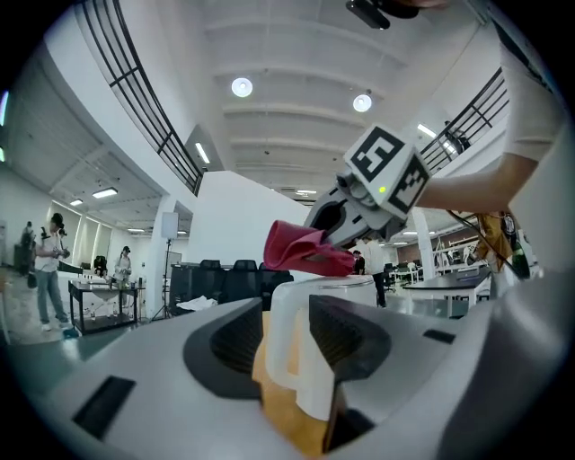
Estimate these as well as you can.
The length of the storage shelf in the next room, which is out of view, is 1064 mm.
closest to cam between the surface at (265, 276) and the surface at (226, 112)? Answer: The surface at (265, 276)
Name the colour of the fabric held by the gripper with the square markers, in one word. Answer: Red
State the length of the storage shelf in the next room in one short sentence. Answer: The storage shelf in the next room is 1064 mm long.
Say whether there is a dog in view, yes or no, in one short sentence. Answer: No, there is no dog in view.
Of the surface at (177, 174) and the crumpled red cloth at (302, 250), which one is farther from the camera? Answer: The surface at (177, 174)
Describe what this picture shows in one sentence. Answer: A fisheye view from a gripper shows its dark jaws around the handle of a white object, while another gripper with black-and-white markers holds a cloth in a large, bright indoor hall with people in the background.
Give an estimate of the distance between the surface at (346, 175) and the surface at (309, 237). Roughly is fine. Answer: About 0.1 metres
From the surface at (177, 174), how far is the crumpled red cloth at (302, 250)? Roughly is fine. Answer: About 3.8 metres
